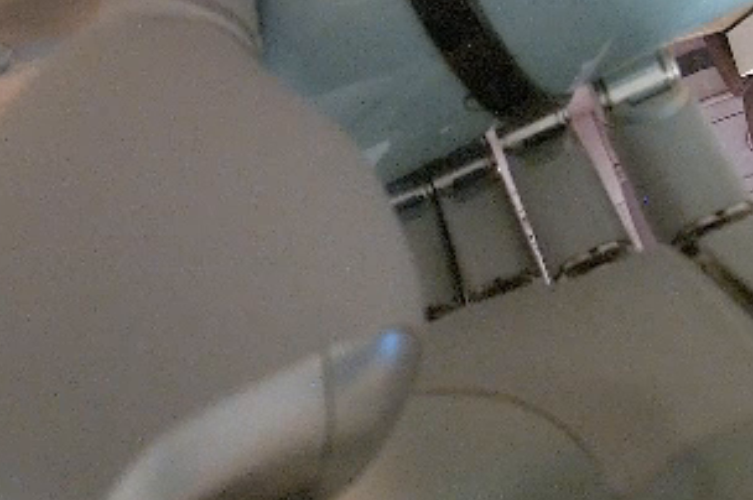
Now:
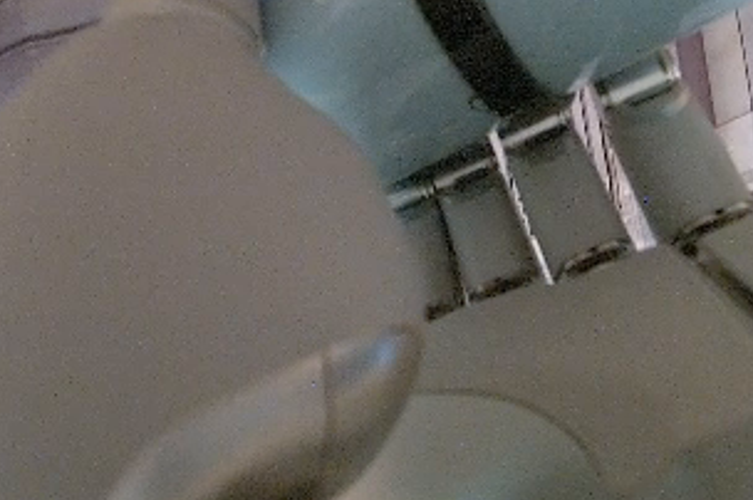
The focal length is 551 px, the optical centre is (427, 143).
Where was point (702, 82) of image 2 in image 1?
hidden
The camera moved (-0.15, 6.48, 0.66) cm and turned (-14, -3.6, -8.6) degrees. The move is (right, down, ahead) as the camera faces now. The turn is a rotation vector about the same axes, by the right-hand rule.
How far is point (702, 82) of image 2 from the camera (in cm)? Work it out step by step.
Match in image 1: hidden, so can't triangulate
Depth by eye ≈ 48.9 cm
